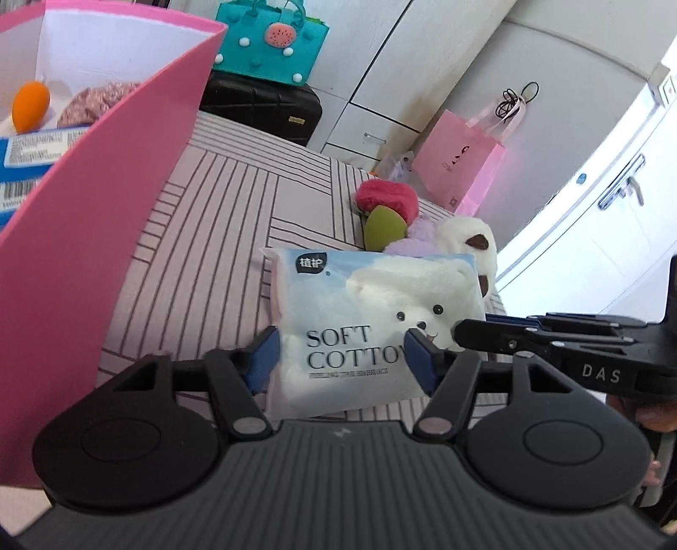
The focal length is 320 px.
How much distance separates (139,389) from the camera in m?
0.073

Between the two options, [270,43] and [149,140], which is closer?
[149,140]

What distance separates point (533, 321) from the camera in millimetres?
178

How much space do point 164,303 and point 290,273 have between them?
7.3 cm

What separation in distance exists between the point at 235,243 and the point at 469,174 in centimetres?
79.3

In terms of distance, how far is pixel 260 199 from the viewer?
0.807ft

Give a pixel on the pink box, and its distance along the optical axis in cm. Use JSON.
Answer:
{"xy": [105, 236], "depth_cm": 9.9}

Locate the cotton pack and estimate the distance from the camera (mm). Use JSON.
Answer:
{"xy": [372, 330], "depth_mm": 160}

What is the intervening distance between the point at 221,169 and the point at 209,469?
245mm

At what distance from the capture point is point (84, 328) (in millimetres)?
90

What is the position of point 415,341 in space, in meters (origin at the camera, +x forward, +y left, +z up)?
(0.132, -0.033, -0.035)

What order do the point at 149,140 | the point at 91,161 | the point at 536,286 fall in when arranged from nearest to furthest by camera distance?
the point at 91,161
the point at 149,140
the point at 536,286

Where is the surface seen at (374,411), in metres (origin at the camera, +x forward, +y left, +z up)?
(0.173, -0.020, -0.090)

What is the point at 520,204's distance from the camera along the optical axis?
0.736 m

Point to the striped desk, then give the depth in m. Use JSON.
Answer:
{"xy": [220, 236], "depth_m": 0.203}

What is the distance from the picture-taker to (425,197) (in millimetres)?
1043

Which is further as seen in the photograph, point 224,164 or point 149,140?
point 224,164

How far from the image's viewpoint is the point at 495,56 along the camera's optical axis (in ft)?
2.871

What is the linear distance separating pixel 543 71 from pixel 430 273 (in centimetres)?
95.8

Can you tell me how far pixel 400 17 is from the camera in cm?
78.7
